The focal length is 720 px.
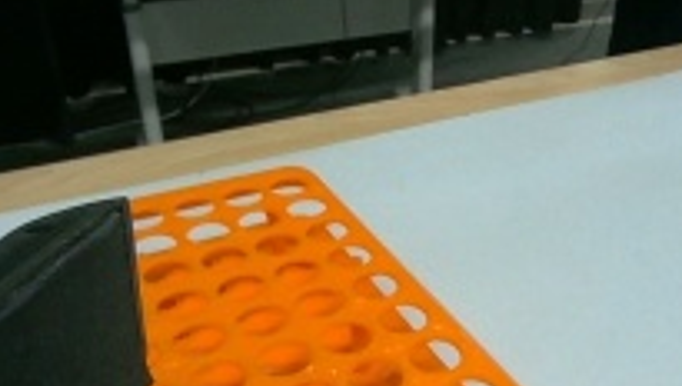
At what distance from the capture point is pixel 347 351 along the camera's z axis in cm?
25.5

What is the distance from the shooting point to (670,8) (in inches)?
57.72

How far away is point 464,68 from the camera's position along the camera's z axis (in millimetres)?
2450

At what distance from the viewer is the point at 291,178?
35.9 centimetres

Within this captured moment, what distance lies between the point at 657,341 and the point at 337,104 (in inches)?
73.88

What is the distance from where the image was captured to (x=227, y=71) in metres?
2.33

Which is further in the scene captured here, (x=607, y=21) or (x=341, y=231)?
(x=607, y=21)

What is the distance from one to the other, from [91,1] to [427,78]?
90.6 cm

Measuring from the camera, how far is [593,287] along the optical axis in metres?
0.35

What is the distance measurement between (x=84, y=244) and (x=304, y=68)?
7.771 ft

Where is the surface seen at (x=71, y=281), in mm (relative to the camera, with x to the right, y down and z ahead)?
(-27, 9, 78)

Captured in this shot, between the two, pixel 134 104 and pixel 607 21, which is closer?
pixel 134 104

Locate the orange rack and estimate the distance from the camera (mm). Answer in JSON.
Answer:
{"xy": [337, 384], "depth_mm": 232}

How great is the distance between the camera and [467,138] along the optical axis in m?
0.50

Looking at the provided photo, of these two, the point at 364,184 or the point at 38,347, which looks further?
the point at 364,184

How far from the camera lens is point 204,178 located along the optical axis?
18.02 inches

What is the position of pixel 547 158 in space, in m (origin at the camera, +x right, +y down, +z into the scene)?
(0.140, -0.024, 0.476)

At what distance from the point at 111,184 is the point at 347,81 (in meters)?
1.87
